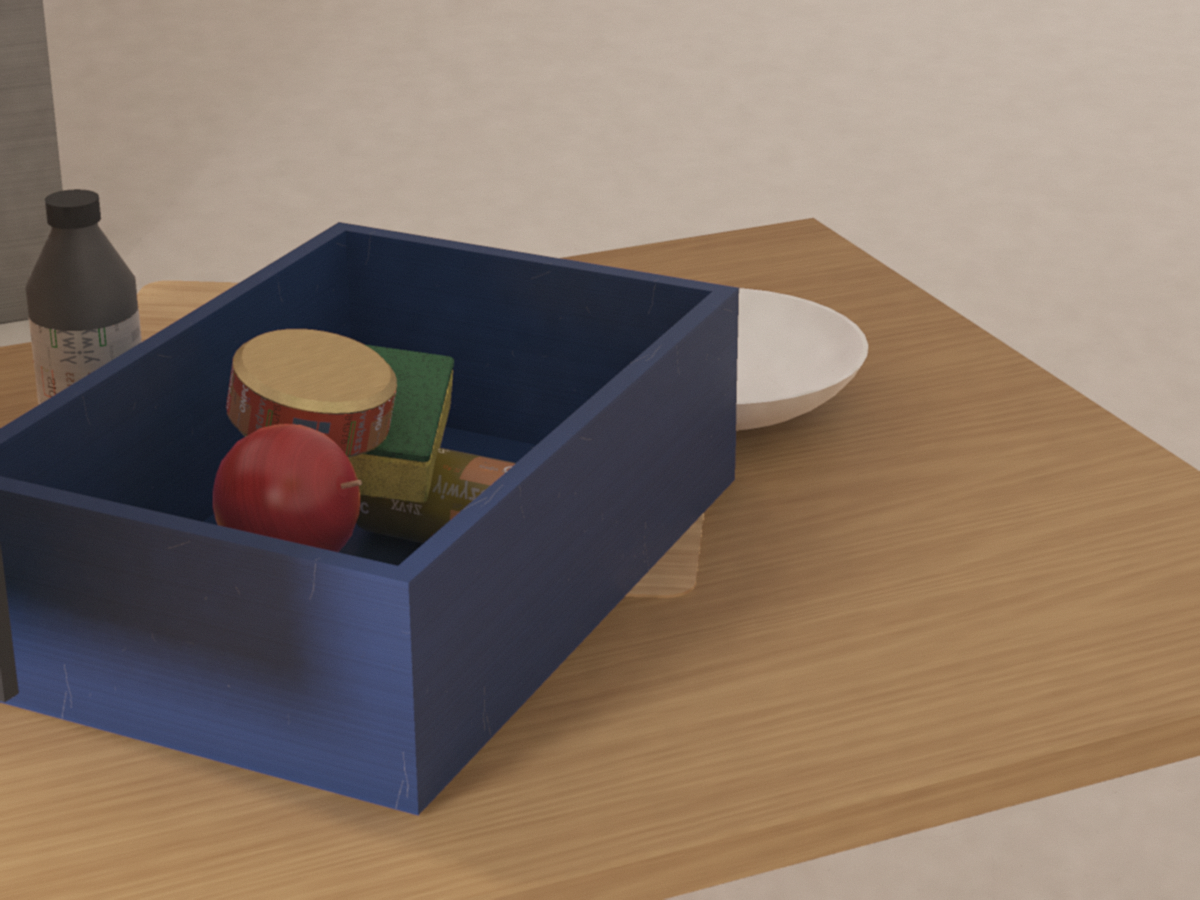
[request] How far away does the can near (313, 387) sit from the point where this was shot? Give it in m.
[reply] 1.216 meters
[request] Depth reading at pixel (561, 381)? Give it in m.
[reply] 1.408 meters
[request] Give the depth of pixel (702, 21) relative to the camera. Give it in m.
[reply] 5.109 meters
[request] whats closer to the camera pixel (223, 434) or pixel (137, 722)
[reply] Pixel (137, 722)
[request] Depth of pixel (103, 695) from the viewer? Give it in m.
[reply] 1.144 meters
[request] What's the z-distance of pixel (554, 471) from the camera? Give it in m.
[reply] 1.157 meters
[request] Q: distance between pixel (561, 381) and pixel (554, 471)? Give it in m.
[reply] 0.257 meters
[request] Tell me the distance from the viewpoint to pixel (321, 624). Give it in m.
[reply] 1.066 meters
